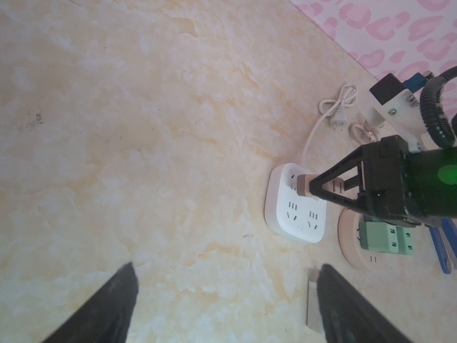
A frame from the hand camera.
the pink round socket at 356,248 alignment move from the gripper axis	22.0cm to the right / 20.3cm down
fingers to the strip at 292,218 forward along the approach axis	17.1cm
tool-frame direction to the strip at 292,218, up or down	down
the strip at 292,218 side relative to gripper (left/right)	right
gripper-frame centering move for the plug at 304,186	10.7cm to the right / 7.7cm down
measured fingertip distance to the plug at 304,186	22.0cm
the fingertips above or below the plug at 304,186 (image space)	below
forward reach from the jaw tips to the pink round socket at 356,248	18.9cm
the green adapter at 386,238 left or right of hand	right
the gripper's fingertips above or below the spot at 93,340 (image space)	above
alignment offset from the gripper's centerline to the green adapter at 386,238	25.0cm to the right / 16.9cm down
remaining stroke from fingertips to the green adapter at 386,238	17.7cm
